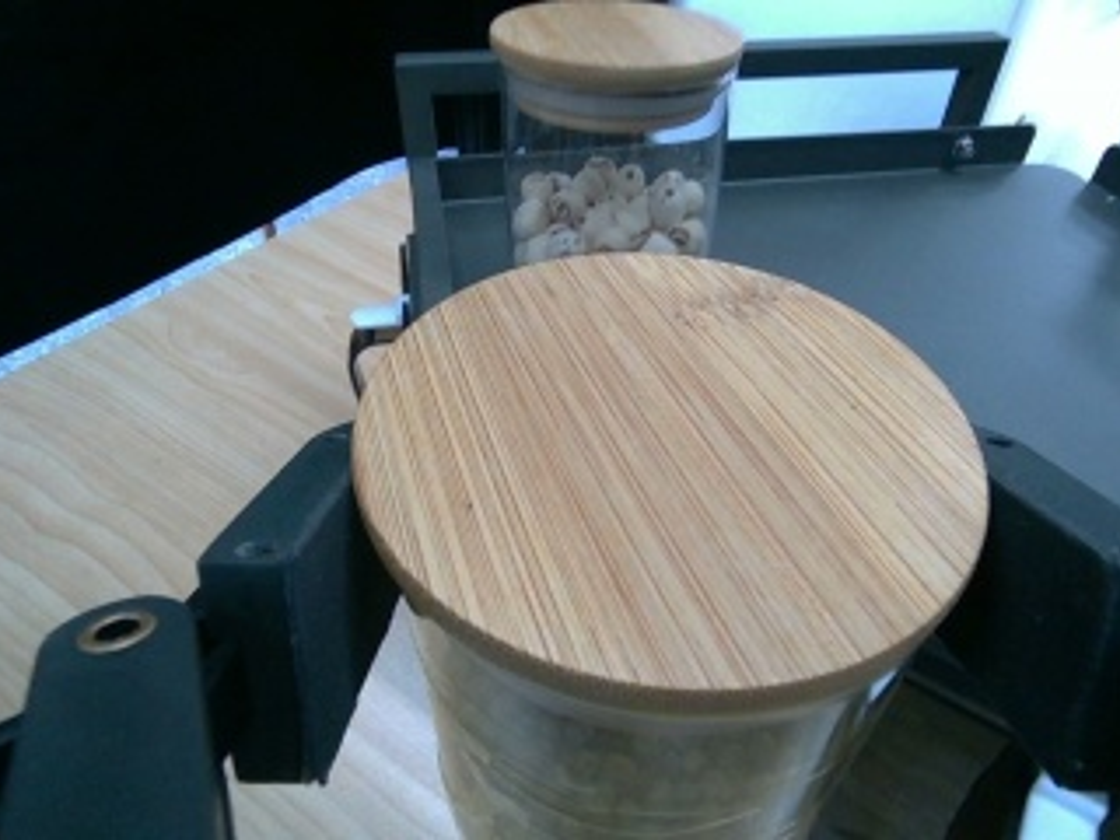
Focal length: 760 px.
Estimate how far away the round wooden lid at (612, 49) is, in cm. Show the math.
Physical span ≈ 6.1 cm
Endpoints: (495, 49), (740, 49)
Apparent span = 740 - 495 = 245 px
Distance = focal length * physical span / apparent span = 760 * 6.1 / 245 = 18.9 cm
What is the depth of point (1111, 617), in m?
0.064
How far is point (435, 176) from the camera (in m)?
0.284
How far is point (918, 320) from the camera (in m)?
0.255
